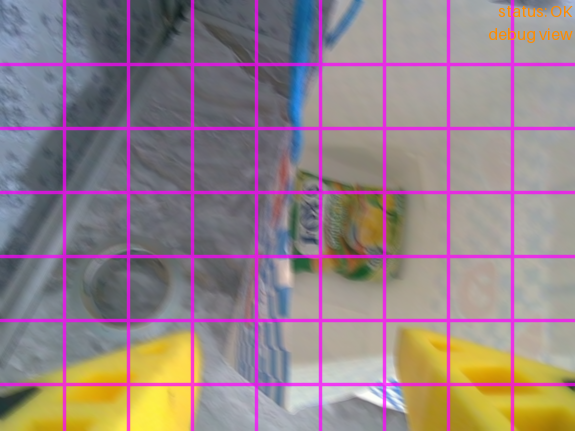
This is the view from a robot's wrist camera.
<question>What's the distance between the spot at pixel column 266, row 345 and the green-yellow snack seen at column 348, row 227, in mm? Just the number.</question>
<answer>276</answer>
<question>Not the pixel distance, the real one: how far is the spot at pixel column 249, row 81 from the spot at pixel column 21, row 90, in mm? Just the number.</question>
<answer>268</answer>
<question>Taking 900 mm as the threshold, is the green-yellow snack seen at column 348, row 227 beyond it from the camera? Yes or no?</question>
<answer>no</answer>
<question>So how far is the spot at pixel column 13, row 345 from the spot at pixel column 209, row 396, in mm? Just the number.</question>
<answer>200</answer>
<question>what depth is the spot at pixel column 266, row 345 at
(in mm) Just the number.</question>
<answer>161</answer>
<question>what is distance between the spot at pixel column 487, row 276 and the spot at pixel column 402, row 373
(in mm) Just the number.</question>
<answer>232</answer>
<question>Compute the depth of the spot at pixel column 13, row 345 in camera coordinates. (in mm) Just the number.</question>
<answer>345</answer>
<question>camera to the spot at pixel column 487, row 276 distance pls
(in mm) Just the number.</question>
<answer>281</answer>
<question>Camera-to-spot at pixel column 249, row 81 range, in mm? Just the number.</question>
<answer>498</answer>
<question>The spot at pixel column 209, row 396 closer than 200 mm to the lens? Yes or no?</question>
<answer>no</answer>
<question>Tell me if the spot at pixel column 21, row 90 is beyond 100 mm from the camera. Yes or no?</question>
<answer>yes</answer>
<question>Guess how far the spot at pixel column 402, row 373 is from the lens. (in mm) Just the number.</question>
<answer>89</answer>
